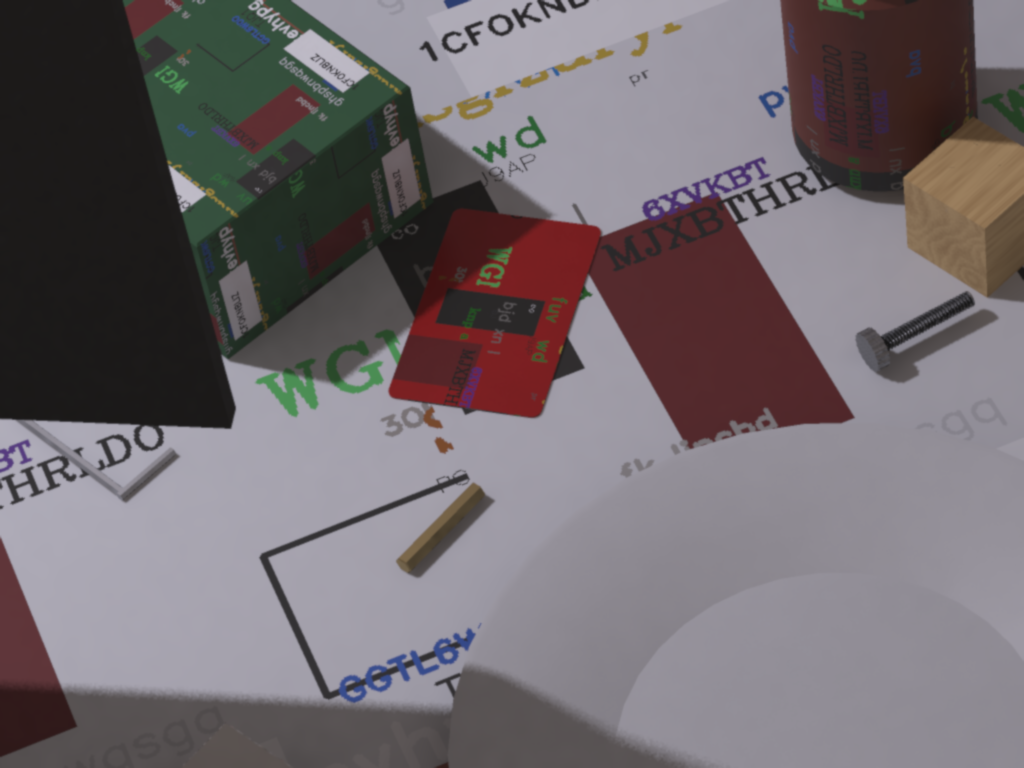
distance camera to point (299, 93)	4 ft.
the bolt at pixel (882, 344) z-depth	4 ft.
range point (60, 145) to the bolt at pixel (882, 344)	1 ft.
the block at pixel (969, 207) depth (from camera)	4 ft.
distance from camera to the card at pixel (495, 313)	4 ft.
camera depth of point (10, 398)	4 ft.
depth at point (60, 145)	4 ft.
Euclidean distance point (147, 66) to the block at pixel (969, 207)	1 ft.
